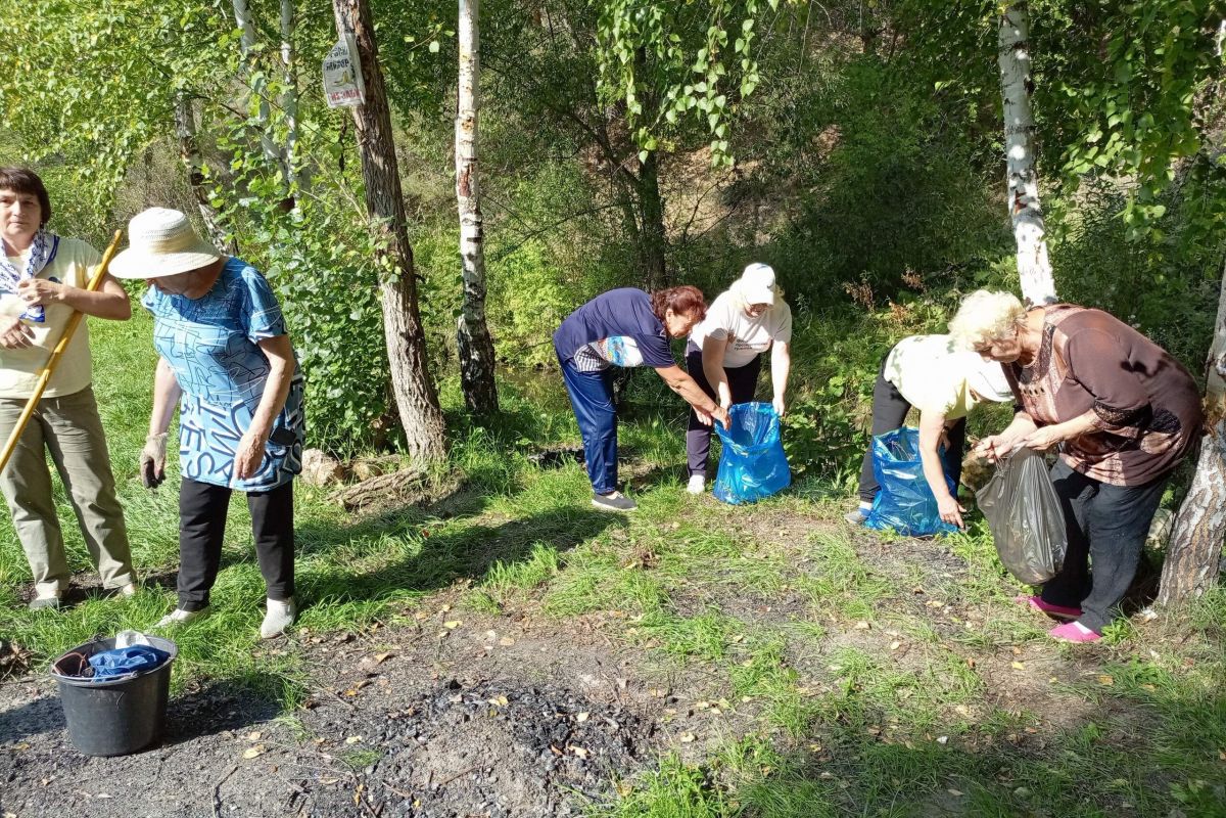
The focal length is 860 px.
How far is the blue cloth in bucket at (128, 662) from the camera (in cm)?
295.7
